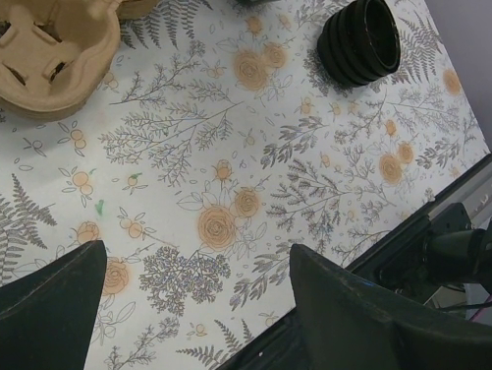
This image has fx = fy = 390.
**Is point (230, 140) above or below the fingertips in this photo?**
Above

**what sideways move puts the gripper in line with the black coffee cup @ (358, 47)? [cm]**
Right 16.7 cm

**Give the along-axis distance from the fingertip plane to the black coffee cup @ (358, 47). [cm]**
30.4 cm

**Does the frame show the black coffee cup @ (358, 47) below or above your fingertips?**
Above

